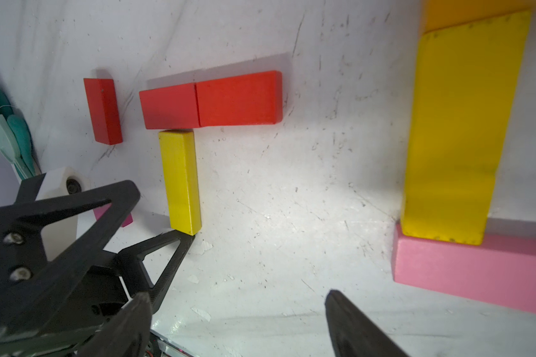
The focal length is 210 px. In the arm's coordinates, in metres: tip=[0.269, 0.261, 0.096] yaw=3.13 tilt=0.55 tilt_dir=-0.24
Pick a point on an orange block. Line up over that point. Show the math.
Orange block: pixel (471, 8)
Spot straight below the gripper: (293, 220)
Offset right in the image ≈ 0.062 m
Offset up in the image ≈ 0.111 m
Image right, in the arm's axes = (cos(yaw), sin(yaw)) = (cos(3.13), sin(3.13)) = (-1.000, 0.012)
Image up, in the arm's axes = (-sin(yaw), cos(yaw)) = (-0.012, -1.000)
Move = offset right × image right + offset up × image up = 0.062 × (-1.000, 0.012) + 0.111 × (-0.012, -1.000) = (-0.063, -0.110) m
New position = tip + move = (0.269, 0.261) + (-0.063, -0.110) = (0.206, 0.151) m
Distance to move = √((-0.063)² + (-0.110)²) = 0.127 m
Lined up before moving (within 0.02 m)? 0.127 ≥ 0.02, so no
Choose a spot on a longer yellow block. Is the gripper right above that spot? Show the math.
Longer yellow block: pixel (460, 127)
Spot straight below the gripper: (293, 220)
Offset right in the image ≈ 0.070 m
Offset up in the image ≈ 0.070 m
Image right, in the arm's axes = (cos(yaw), sin(yaw)) = (cos(3.13), sin(3.13)) = (-1.000, 0.012)
Image up, in the arm's axes = (-sin(yaw), cos(yaw)) = (-0.012, -1.000)
Move = offset right × image right + offset up × image up = 0.070 × (-1.000, 0.012) + 0.070 × (-0.012, -1.000) = (-0.071, -0.069) m
New position = tip + move = (0.269, 0.261) + (-0.071, -0.069) = (0.198, 0.192) m
Distance to move = √((-0.071)² + (-0.069)²) = 0.099 m
Lined up (within 0.02 m)? 0.099 ≥ 0.02, so no
